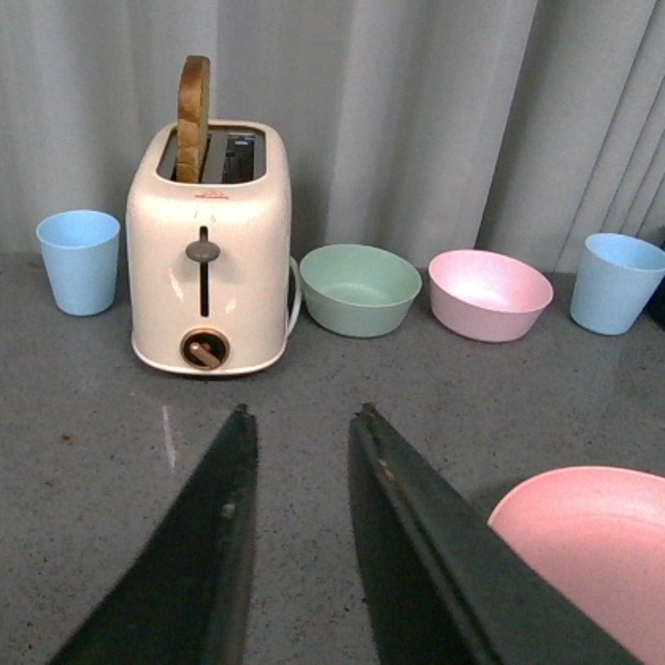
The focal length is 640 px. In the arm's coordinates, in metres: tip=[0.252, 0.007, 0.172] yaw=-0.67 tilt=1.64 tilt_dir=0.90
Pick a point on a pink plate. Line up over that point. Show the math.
Pink plate: at (630, 554)
Spot straight below the gripper: below the image
Offset right in the image ≈ 0.250 m
Offset up in the image ≈ 0.204 m
Image right, in the arm's axes = (cos(yaw), sin(yaw)) = (cos(-0.67), sin(-0.67)) = (0.784, -0.621)
Image up, in the arm's axes = (-sin(yaw), cos(yaw)) = (0.621, 0.784)
Move = offset right * image right + offset up * image up = 0.250 * (0.784, -0.621) + 0.204 * (0.621, 0.784) = (0.323, 0.005) m
Target = tip + move = (0.252, 0.007) + (0.323, 0.005) = (0.575, 0.012) m
Distance to move = sqrt(0.323^2 + 0.005^2) = 0.323 m
Lined up to begin with (within 0.02 m)? 0.323 >= 0.02, so no
